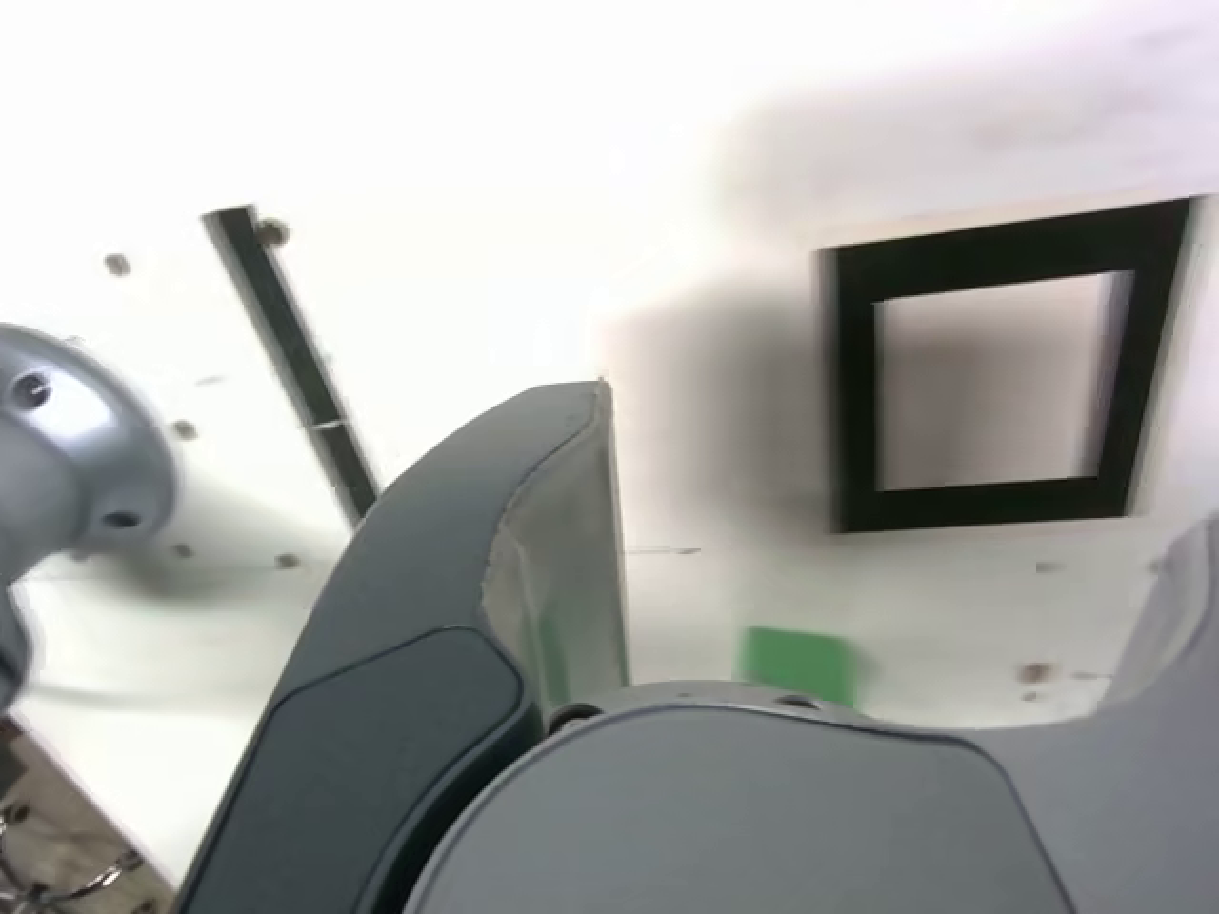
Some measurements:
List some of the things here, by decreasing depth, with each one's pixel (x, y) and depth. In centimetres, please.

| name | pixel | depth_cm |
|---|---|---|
| green block | [818, 665] | 29.2 |
| black strip | [254, 273] | 24.9 |
| black square frame | [1141, 242] | 20.1 |

